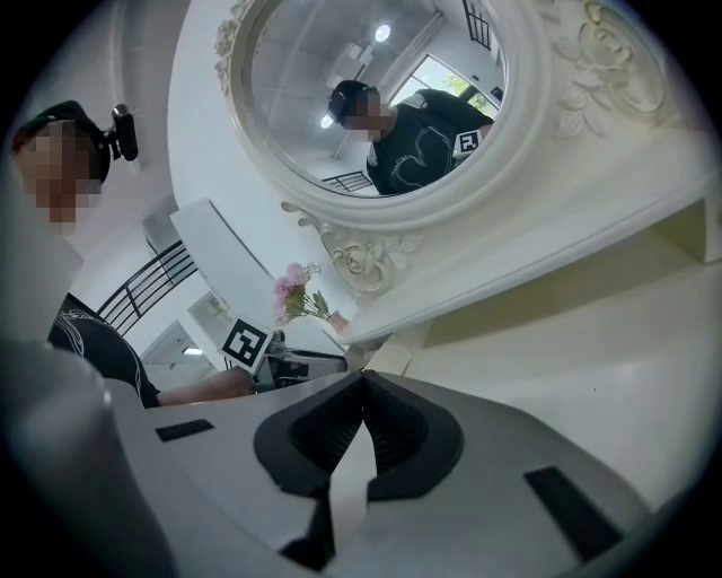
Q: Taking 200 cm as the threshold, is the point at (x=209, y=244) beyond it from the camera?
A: no
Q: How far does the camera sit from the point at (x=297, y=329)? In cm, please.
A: 81.1 cm
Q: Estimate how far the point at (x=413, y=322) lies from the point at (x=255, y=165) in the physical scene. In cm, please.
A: 48.5 cm
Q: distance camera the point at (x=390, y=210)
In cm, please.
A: 24.2 cm
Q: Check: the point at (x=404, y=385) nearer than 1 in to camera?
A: no
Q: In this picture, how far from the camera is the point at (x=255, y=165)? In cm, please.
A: 32.4 cm
